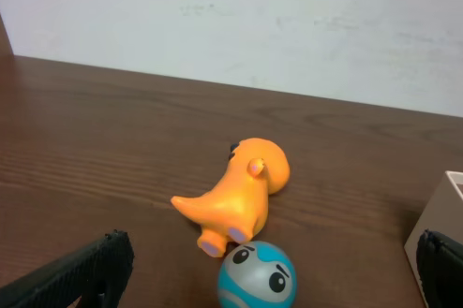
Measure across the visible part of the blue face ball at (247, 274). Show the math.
Actual size ≈ 5.4 cm
Edge pixels: (219, 274), (295, 274)
Size in the image = 295 - 219 = 76 px
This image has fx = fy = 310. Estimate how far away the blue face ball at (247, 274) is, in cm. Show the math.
Depth = focal length × actual size / size in the image = 310 × 5.4 / 76 = 22.0 cm
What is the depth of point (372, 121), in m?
0.554
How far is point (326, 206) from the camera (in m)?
0.353
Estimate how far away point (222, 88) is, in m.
0.593
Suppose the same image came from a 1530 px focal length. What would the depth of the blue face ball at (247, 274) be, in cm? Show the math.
Depth = focal length × actual size / size in the image = 1530 × 5.4 / 76 = 108.7 cm
